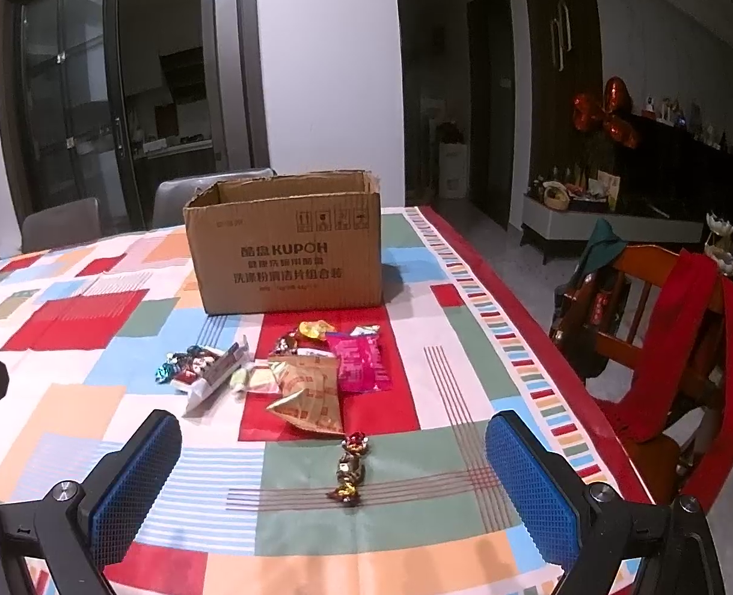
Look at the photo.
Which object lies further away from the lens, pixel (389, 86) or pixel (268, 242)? pixel (389, 86)
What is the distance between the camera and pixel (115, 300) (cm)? 50.4
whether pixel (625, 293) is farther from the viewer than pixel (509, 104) No
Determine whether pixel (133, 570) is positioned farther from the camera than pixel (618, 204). No
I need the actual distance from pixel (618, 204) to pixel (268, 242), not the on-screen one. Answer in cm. 280.3
